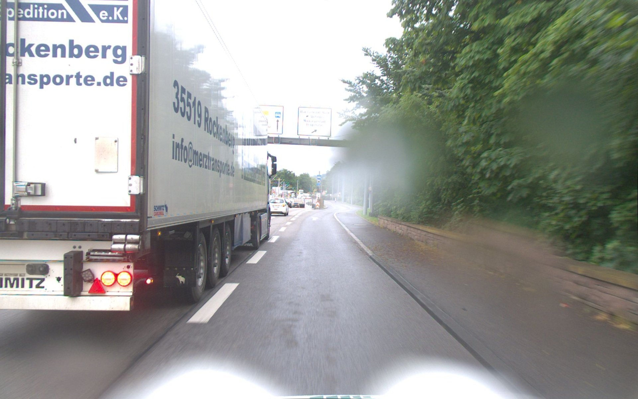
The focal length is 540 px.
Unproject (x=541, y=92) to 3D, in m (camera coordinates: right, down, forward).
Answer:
(3.90, -1.78, 9.66)

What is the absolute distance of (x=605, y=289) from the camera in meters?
6.83

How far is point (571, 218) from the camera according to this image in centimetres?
952

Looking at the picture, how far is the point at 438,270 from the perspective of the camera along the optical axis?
11.2 metres

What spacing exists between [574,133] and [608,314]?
9.81 ft

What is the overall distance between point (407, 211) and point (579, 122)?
14672mm

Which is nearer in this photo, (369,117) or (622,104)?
(622,104)

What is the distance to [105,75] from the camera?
416cm

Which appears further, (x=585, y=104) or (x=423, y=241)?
(x=423, y=241)

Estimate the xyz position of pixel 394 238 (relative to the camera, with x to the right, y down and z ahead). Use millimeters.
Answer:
(2543, 1472, 19445)

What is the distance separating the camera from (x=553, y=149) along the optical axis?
33.8 ft

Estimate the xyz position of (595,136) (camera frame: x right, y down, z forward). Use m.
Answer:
(4.13, -0.87, 8.17)

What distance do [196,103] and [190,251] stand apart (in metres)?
1.89

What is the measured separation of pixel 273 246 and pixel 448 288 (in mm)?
8711

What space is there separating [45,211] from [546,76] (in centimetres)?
855

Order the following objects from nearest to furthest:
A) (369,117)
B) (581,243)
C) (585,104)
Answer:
1. (585,104)
2. (581,243)
3. (369,117)

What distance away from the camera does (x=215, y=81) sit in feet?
26.6

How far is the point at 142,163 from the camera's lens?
4.42 m

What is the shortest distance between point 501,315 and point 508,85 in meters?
5.19

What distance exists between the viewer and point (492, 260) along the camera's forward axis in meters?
11.0

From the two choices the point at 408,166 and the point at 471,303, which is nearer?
the point at 471,303

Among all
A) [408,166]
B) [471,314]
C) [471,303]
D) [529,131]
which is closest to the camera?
[471,314]

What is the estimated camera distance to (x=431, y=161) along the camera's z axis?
18.8 meters
